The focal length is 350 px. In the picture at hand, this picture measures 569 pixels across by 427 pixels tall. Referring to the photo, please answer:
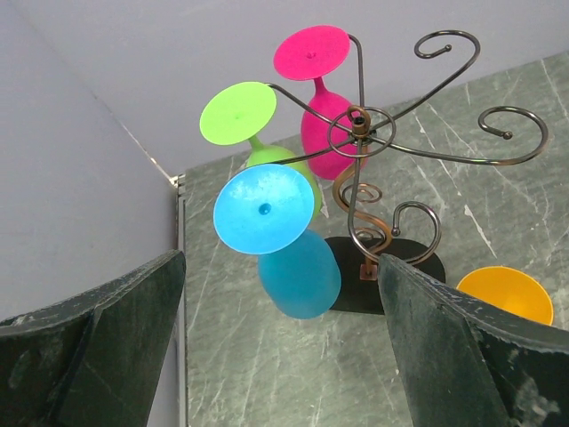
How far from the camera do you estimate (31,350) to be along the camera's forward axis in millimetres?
62

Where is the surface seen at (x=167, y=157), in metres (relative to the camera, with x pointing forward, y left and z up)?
(0.743, 0.248, 0.124)

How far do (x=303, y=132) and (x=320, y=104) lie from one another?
0.046 meters

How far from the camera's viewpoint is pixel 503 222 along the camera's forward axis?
542 mm

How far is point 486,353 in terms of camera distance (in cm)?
7.2

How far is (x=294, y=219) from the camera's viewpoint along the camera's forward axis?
0.792 ft

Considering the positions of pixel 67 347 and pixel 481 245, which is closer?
pixel 67 347

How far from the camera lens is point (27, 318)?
78mm

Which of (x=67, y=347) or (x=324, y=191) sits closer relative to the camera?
(x=67, y=347)

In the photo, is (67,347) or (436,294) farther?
(436,294)

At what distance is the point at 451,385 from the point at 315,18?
0.590m

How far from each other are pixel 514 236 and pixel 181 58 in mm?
597

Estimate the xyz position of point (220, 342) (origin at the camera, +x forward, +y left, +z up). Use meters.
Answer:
(0.559, 0.102, -0.203)

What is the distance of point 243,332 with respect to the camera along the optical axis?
557 mm

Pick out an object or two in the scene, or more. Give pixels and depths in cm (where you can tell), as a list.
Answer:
- blue glass (284,242)
- rack (360,156): 27.8 cm

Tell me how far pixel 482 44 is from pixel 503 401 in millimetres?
755

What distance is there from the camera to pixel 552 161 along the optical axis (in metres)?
0.574

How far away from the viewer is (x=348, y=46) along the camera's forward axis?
0.322 metres
